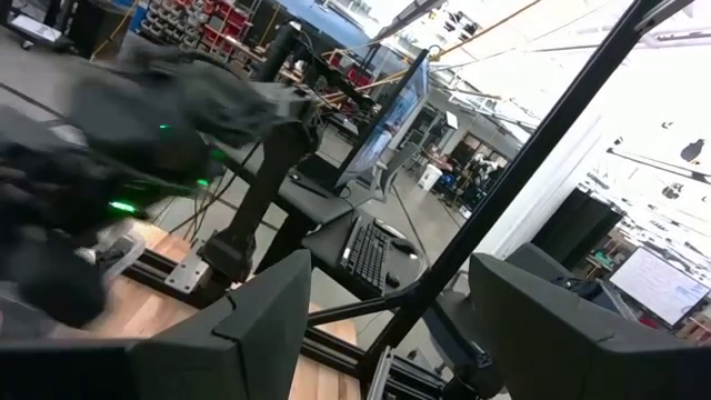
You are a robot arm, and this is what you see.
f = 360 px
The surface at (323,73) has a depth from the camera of 1.169 meters.
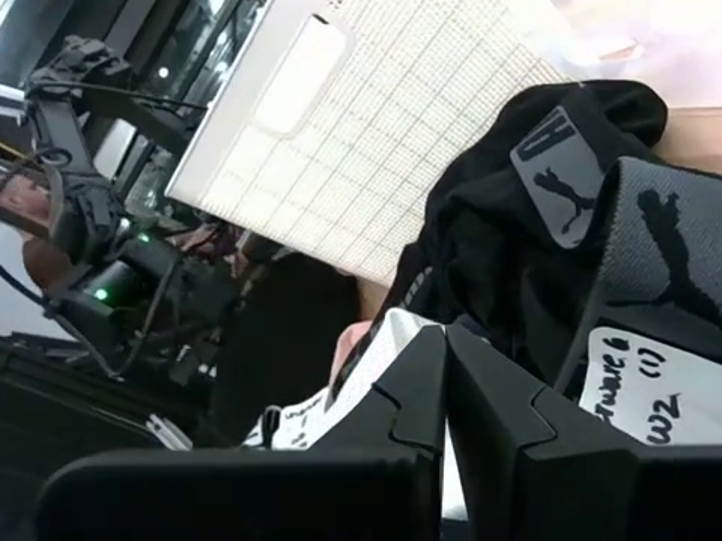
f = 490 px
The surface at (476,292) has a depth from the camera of 0.216 meters.
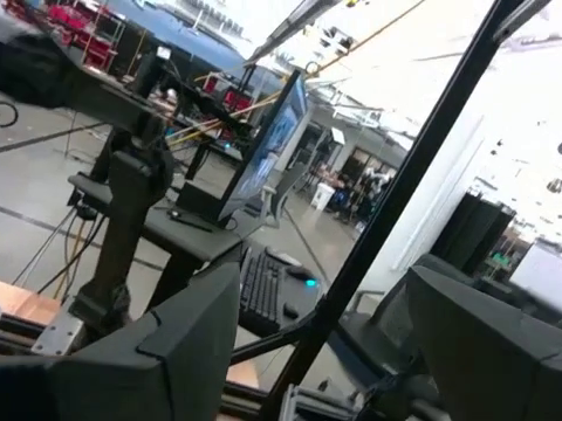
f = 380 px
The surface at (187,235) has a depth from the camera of 1.084 meters.
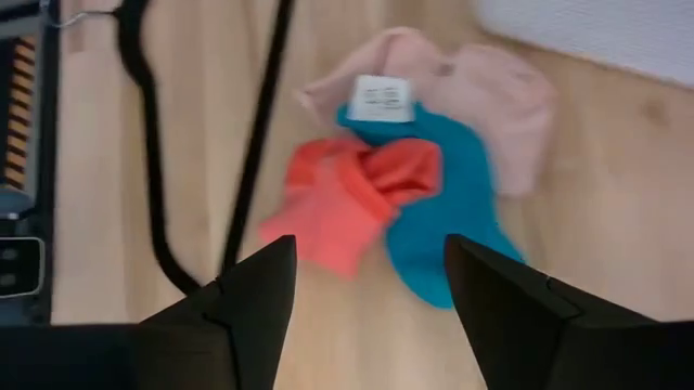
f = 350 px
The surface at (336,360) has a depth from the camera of 0.239 meters.
